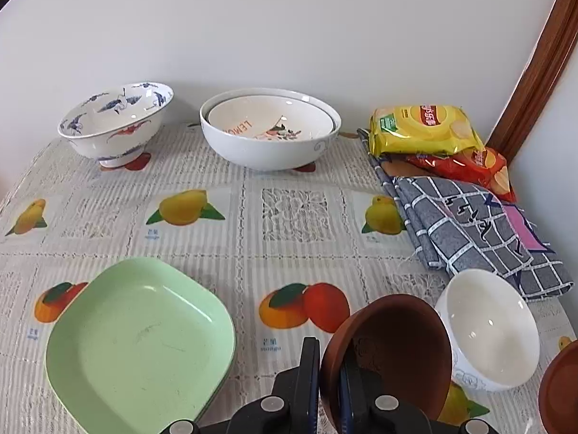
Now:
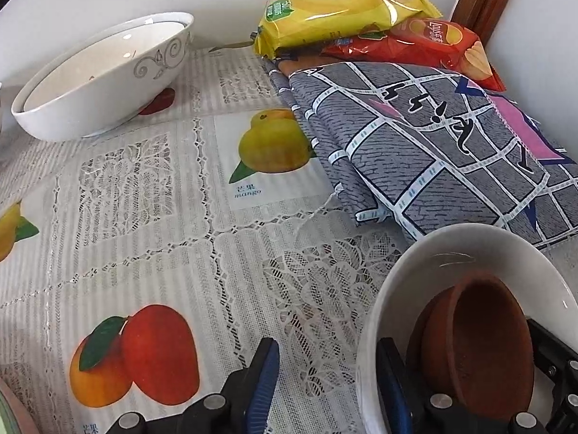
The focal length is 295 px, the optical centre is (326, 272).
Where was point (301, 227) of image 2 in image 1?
[400, 264]
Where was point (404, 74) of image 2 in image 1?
[457, 190]
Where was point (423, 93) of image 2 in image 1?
[466, 203]
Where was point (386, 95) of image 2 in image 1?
[447, 202]
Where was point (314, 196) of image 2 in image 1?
[405, 251]
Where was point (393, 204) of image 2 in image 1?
[448, 259]
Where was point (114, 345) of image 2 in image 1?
[298, 298]
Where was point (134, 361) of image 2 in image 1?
[311, 308]
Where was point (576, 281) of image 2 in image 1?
[545, 325]
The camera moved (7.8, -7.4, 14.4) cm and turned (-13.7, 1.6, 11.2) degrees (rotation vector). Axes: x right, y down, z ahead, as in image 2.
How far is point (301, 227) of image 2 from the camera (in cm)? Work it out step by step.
In image 1: (400, 264)
Lens distortion: small
Without the rotation = (400, 264) rotated by (13.7, -1.6, -11.2) degrees = (384, 178)
Disparity in x = 384 - 301 = 83 px
Pixels from centre = 384 - 326 = 58 px
Depth = (focal length × move right - pixels from centre × move ahead) / disparity = (295 × 7.8 - 58 × 14.4) / 83 = (2301 - 835.2) / 83 = 1465.8 / 83 = 17.7 cm
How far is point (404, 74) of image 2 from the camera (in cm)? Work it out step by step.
In image 1: (457, 190)
Lens distortion: too large to triangulate
Depth ≈ 19.0 cm
